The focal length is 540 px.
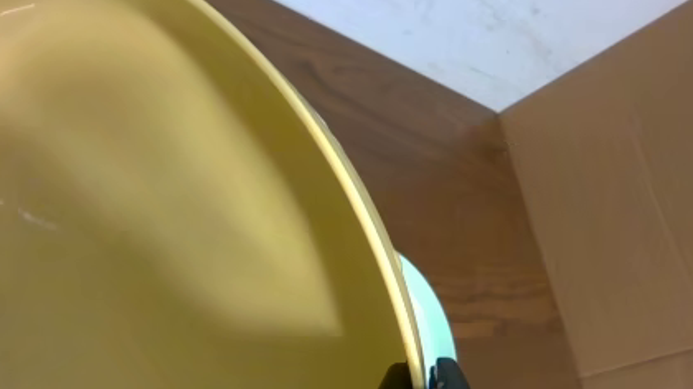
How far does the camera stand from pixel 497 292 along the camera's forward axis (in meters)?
0.618

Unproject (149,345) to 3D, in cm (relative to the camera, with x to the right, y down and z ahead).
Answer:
(-4.8, 3.8, 13.8)

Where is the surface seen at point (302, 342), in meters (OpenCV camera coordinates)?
(-0.009, 0.032, 0.117)

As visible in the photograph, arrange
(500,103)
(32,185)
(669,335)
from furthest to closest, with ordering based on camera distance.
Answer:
(500,103), (669,335), (32,185)

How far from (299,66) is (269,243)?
457mm

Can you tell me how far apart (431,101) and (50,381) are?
24.43 inches

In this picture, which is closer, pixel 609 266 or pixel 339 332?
pixel 339 332

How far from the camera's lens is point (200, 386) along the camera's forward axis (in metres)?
0.132

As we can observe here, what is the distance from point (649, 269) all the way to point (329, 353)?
633 mm

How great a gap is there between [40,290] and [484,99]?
0.741 m

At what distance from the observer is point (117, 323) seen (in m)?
0.142

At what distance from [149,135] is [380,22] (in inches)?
21.08

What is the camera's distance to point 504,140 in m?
0.820

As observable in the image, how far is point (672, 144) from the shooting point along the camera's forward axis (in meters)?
0.625

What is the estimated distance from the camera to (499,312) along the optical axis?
23.69 inches

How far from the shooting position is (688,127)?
613mm

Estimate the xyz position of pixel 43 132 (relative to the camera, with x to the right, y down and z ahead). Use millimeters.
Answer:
(-75, -15, 144)

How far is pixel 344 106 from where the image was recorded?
0.573 meters

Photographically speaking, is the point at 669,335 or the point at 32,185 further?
the point at 669,335

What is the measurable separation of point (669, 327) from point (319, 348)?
0.625 meters

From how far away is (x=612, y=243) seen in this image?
2.163 feet

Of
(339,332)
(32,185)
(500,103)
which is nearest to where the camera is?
(339,332)

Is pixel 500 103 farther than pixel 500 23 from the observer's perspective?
Yes
